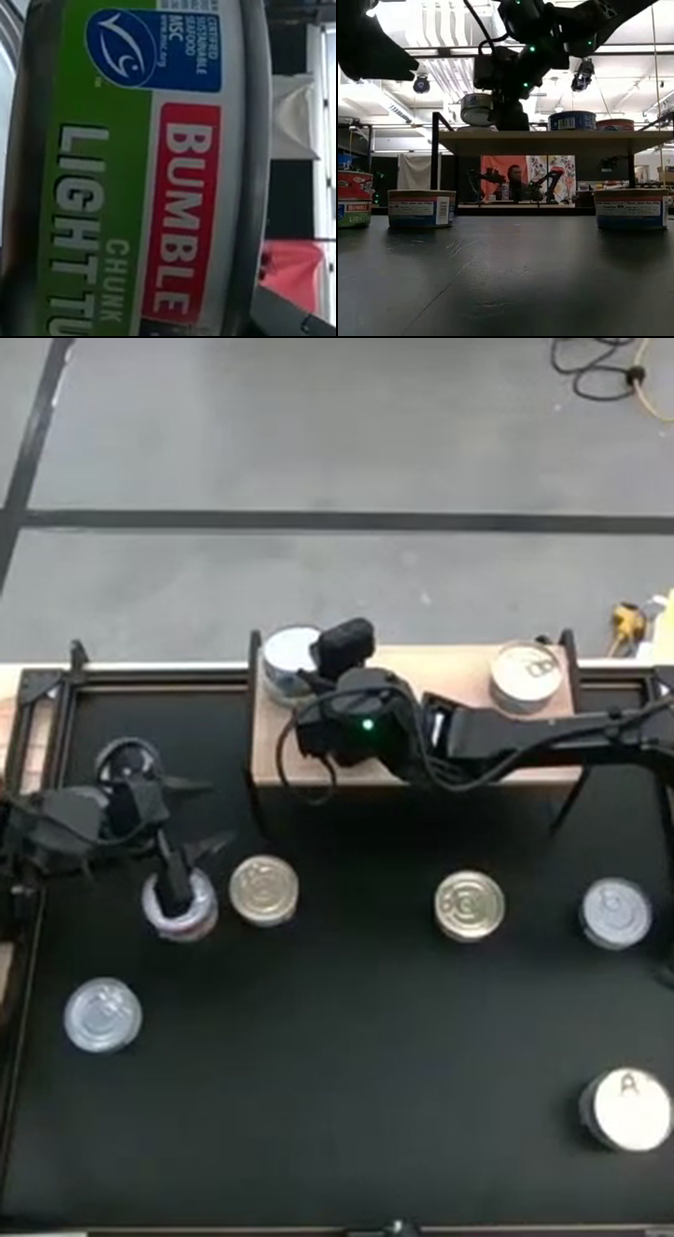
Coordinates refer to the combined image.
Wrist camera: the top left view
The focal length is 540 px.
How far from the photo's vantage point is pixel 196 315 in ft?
0.26

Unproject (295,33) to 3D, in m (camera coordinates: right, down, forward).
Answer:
(0.995, -1.085, 4.687)

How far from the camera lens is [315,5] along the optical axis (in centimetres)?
436.7

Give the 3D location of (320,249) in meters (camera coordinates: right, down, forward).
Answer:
(0.984, 0.543, 3.851)

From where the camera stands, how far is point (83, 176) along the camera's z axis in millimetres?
75

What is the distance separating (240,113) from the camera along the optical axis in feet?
0.26

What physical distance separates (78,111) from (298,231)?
4.22m

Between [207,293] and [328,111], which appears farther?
[328,111]

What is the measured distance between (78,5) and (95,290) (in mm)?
42

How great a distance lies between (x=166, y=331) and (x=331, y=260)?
412.3cm

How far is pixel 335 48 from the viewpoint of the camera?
14.373 ft

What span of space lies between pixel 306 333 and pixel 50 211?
38mm

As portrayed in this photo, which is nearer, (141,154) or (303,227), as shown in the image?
(141,154)

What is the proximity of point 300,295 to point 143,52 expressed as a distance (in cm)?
393.6

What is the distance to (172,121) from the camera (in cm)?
7.6

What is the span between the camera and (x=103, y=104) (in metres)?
0.07

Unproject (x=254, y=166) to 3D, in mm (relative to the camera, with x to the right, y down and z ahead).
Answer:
(11, 0, 78)

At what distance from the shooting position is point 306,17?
4.49m

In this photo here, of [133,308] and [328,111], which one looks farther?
[328,111]

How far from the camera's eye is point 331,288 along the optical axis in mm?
3970
